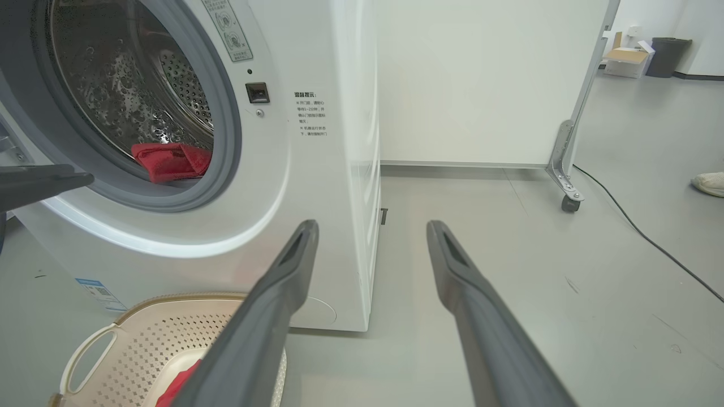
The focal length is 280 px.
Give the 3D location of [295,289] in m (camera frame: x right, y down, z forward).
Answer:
(-0.020, 0.020, 0.083)

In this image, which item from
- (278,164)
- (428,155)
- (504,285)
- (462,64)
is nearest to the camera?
(278,164)

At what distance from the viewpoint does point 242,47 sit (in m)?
0.27

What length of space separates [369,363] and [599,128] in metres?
1.62

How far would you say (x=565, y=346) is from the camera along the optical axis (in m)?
0.50

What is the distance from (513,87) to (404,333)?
0.73 metres

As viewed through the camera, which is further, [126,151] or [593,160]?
[593,160]

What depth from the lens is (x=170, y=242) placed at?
0.44 meters

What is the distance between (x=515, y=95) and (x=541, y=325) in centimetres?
62.9

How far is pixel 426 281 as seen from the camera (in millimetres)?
650

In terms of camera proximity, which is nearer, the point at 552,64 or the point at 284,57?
the point at 284,57

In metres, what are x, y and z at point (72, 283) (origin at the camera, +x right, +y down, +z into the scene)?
(-0.756, 0.157, 0.687)

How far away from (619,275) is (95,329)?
3.873 ft

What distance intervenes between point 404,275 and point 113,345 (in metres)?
0.56

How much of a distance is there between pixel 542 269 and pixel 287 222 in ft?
2.00

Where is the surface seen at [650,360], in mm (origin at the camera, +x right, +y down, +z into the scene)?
(515, 245, 460)

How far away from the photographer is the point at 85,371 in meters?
0.50

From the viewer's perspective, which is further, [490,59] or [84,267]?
[490,59]

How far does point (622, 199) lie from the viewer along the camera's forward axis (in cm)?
84.9

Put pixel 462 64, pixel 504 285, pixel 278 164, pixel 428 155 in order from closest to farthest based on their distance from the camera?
pixel 278 164, pixel 504 285, pixel 462 64, pixel 428 155

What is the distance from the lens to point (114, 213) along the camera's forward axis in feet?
1.38

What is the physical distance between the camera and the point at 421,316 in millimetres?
576

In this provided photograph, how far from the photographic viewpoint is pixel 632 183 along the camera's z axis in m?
0.91
